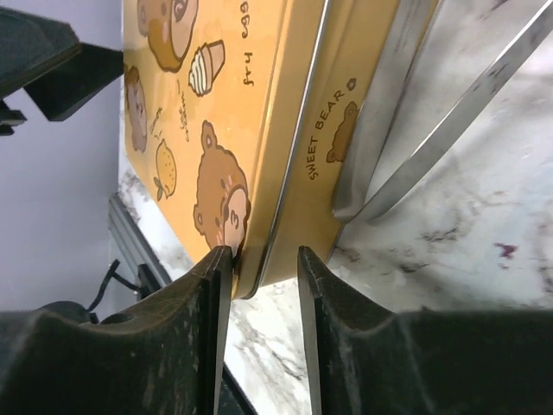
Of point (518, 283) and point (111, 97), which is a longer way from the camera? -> Point (111, 97).
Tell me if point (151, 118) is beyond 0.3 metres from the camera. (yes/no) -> No.
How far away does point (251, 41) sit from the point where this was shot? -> 0.117 metres.
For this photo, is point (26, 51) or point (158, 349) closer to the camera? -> Point (158, 349).
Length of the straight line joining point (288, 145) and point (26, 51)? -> 0.146 metres.
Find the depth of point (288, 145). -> 0.125 metres.
